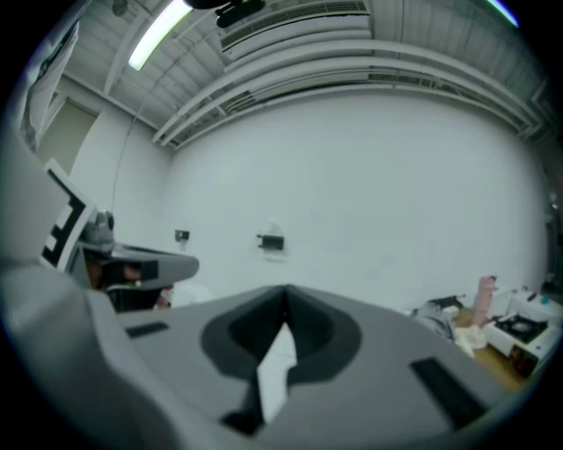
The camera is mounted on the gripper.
> How far from the camera would you say pixel (313, 236) is? [cm]
Maybe 84.8 centimeters.
> At what distance from the camera does pixel (235, 149) appear? [cm]
127.7 centimeters from the camera.
> Next: pixel (294, 138) or pixel (325, 229), which is closer to the camera?
The nearer one is pixel (325, 229).
> Pixel (325, 229) to pixel (174, 202), how far? [cm]
That's roughly 203.2 centimeters.
> What's the range from the camera to pixel (174, 202)? [cm]
The depth is 158.6 centimeters.
> Pixel (337, 267) is how far from the camera? [cm]
Depth: 76.2 centimeters.
> what is distance of pixel (257, 198) to the camera
[cm]
Roughly 105.4 centimeters from the viewpoint.
> Estimate the distance that separates pixel (313, 236) and pixel (257, 198). [cm]
I'd say 54.5 centimeters.
